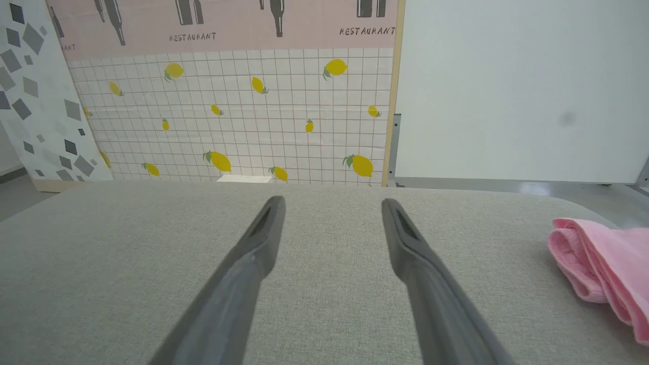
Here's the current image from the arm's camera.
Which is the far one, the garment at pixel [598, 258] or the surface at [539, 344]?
The farther one is the garment at pixel [598, 258].
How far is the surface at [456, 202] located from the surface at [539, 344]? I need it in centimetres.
It comes to 24.2 cm.
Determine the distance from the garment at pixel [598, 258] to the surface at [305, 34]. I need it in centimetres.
It comes to 86.9 cm.
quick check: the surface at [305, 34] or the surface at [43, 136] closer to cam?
It looks like the surface at [305, 34] is nearer.
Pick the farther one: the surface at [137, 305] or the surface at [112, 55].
The surface at [112, 55] sits farther back.
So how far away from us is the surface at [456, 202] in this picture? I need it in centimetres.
The camera is 41.8 cm from the surface at [456, 202].
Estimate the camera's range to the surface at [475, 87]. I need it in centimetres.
96.7 cm, roughly.
